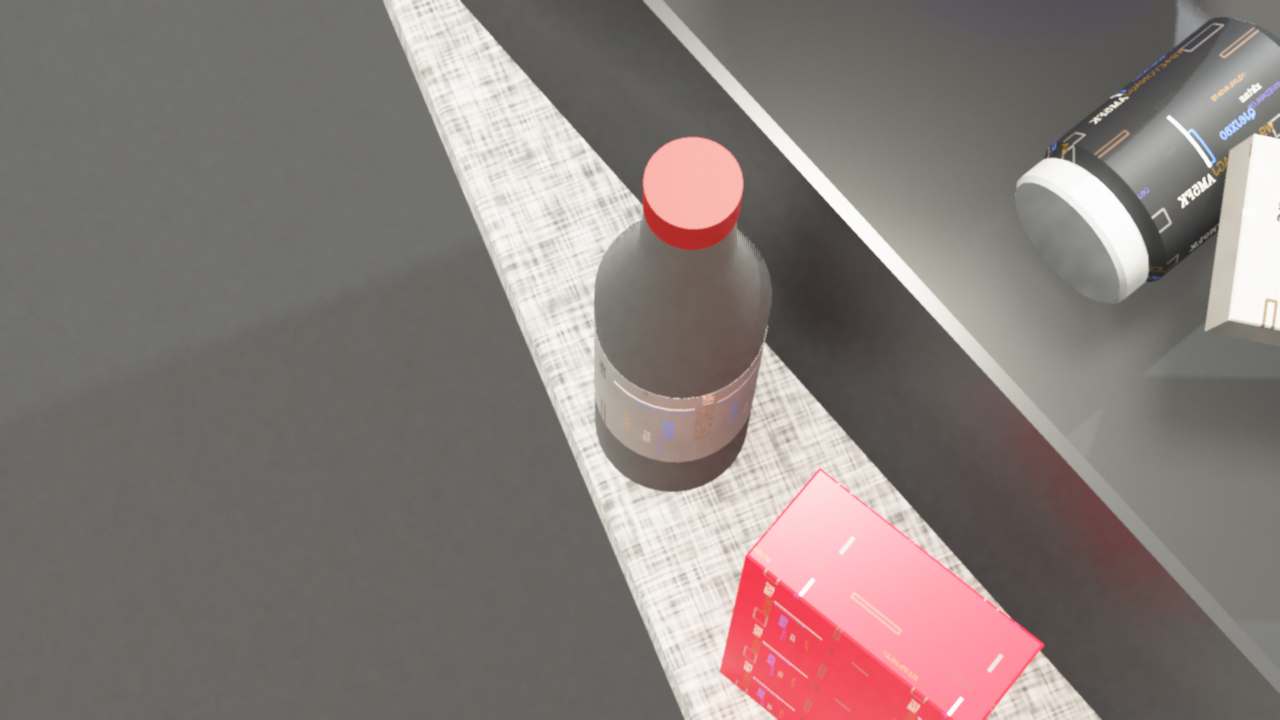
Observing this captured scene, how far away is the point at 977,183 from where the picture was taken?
0.988 m

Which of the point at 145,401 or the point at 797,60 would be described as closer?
the point at 797,60

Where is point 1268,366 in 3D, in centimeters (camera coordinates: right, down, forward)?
(24.7, 0.3, 96.5)

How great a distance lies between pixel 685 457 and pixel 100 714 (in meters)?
0.868

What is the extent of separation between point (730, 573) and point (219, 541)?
82.9cm

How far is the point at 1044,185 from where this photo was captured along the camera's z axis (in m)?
0.928

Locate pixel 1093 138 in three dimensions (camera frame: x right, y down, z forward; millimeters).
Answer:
(172, -84, 930)

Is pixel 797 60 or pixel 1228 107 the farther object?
pixel 797 60

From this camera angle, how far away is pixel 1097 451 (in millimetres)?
952

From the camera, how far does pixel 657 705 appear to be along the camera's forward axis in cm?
166.5

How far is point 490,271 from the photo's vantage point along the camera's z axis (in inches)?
69.58

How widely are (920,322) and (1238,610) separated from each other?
0.705 ft

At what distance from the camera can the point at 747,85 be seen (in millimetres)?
1001

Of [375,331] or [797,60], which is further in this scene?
[375,331]

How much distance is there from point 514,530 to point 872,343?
0.871m

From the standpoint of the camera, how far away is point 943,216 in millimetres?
983

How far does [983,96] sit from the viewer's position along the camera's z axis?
1001mm
